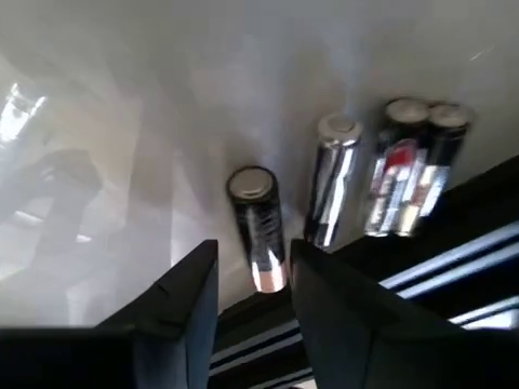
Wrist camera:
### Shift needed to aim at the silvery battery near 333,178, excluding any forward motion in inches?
Right: 0.7 in / up: 1.0 in

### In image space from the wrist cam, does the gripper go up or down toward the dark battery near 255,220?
Up

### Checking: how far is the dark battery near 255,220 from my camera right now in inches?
4.1 in

